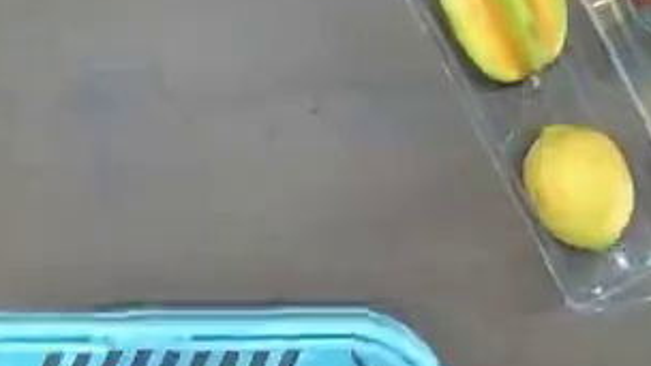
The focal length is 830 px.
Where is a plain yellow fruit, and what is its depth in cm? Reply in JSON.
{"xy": [574, 174], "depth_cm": 52.7}
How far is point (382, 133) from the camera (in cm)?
58.1
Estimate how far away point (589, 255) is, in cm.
58.7
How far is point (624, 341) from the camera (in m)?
0.597
